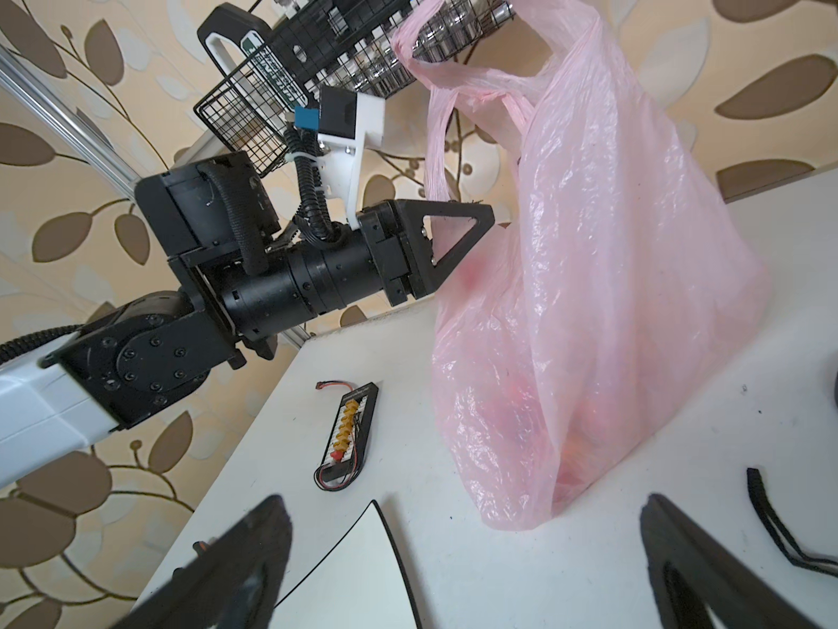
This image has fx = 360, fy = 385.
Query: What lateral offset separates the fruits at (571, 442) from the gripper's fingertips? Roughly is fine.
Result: Probably 9 cm to the right.
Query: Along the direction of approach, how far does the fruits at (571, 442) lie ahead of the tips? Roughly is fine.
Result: The fruits at (571, 442) are 15 cm ahead.
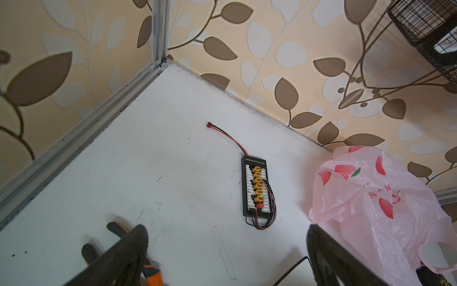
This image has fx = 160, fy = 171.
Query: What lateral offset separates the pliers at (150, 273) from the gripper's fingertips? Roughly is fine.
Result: Probably 11 cm to the left.
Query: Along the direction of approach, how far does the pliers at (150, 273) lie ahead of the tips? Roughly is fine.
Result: The pliers at (150, 273) are 7 cm ahead.
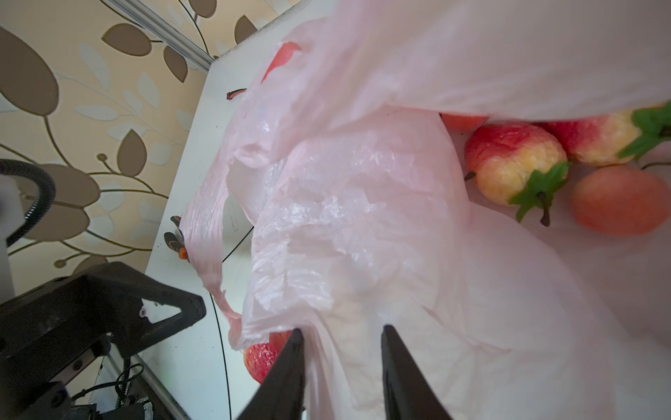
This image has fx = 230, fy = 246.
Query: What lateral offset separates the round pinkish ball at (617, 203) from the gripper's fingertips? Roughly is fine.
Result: Probably 17 cm to the right.
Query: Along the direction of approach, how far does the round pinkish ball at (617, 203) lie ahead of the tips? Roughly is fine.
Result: The round pinkish ball at (617, 203) is 6 cm ahead.
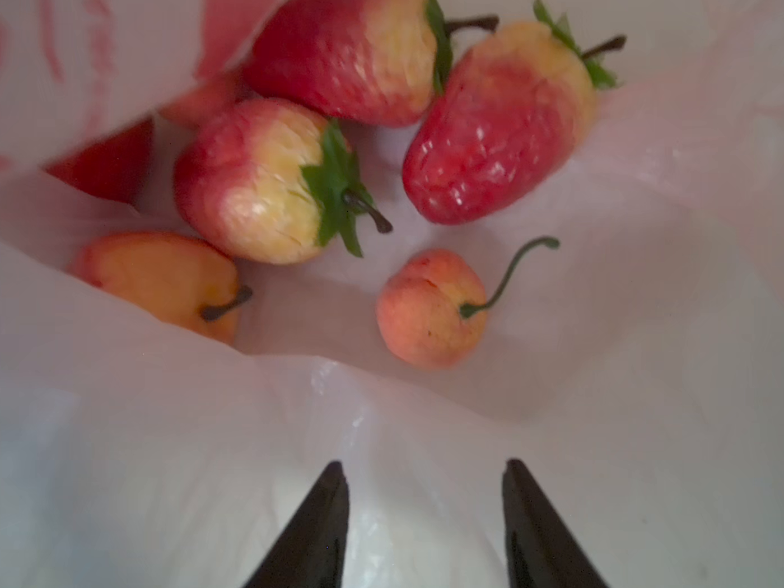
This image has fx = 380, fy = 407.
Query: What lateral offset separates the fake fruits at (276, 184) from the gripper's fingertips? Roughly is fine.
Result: Probably 5 cm to the left.
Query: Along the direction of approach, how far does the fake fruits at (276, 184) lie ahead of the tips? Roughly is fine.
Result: The fake fruits at (276, 184) are 6 cm ahead.
